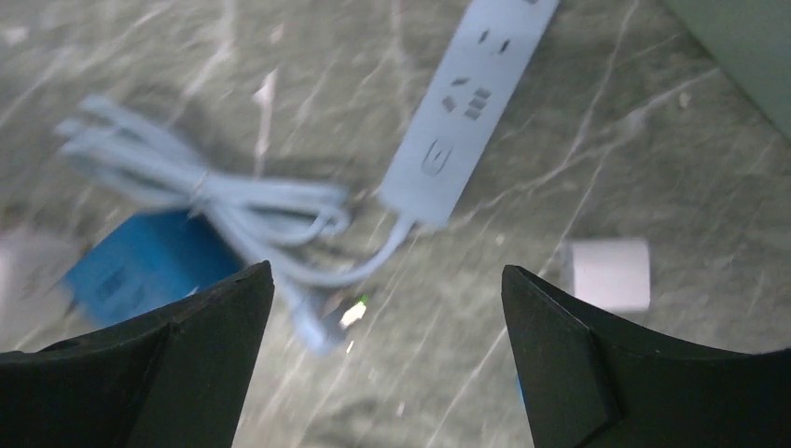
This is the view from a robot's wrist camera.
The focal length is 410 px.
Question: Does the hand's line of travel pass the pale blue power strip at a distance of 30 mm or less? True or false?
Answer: false

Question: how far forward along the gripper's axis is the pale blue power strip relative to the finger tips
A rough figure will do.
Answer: about 109 mm

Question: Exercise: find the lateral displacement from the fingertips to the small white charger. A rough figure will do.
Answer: right by 125 mm

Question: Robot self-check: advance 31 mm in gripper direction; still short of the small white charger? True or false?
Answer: true

